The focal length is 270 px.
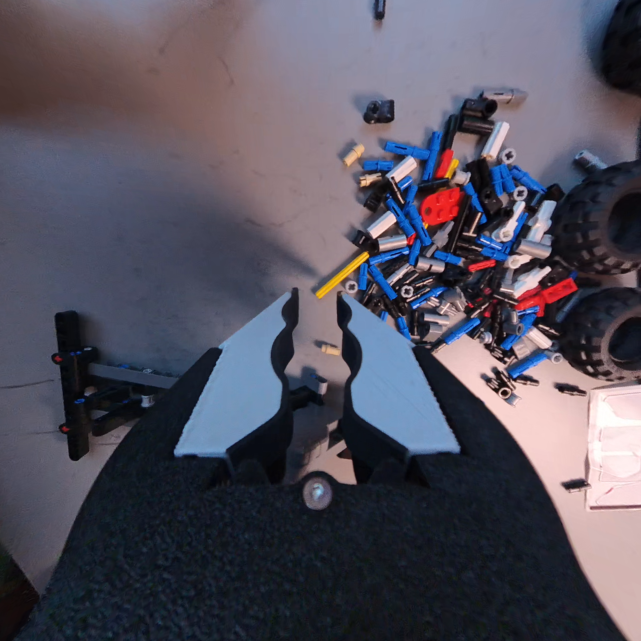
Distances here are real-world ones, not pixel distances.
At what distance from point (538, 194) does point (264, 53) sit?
0.540 ft

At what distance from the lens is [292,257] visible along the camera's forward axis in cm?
16.3

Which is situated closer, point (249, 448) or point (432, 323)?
point (249, 448)

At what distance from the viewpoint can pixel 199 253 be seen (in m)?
0.162

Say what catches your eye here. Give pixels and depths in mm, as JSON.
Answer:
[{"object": "tan pin", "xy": [331, 349], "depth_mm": 172}, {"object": "white sheet", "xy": [614, 447], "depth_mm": 191}, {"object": "yellow axle", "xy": [341, 274], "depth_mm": 161}]

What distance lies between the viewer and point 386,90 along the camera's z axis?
14.2cm

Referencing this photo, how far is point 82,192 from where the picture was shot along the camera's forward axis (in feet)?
0.504

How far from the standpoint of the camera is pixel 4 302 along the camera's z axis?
0.169 meters

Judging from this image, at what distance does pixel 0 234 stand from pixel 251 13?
187 mm

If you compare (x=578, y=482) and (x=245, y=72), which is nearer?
(x=245, y=72)

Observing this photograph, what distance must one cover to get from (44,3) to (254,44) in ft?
0.339

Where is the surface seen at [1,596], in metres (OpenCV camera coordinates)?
(-0.278, 0.240, 0.234)

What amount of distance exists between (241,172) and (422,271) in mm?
120

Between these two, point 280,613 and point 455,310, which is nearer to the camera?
point 280,613

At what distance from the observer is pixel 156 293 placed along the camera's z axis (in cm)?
16.8

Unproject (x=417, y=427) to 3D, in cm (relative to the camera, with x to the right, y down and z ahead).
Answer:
(2.5, 2.7, 6.8)

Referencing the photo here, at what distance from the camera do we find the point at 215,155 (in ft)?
0.490

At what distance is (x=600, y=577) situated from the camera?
0.225 m
